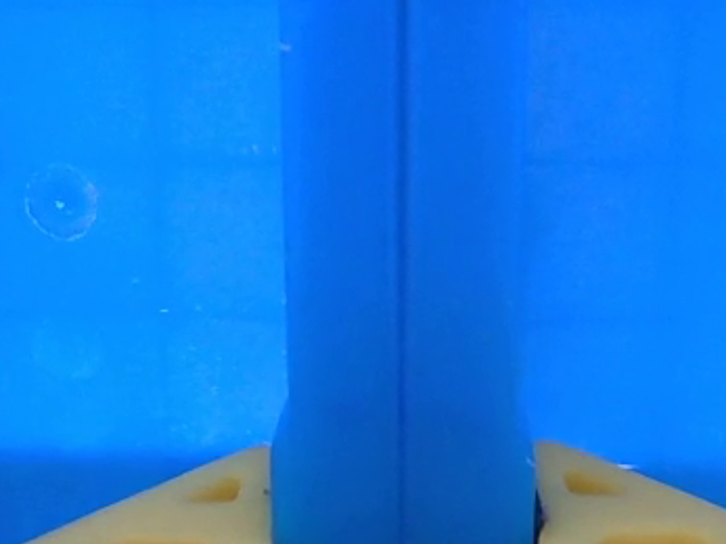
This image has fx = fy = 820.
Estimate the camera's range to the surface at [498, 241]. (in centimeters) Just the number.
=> 6.2
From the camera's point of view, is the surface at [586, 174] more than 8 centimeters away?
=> yes
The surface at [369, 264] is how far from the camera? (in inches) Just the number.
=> 2.5
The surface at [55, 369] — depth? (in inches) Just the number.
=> 7.3
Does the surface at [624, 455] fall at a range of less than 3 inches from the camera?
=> no
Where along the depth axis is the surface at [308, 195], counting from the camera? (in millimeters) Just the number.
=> 61
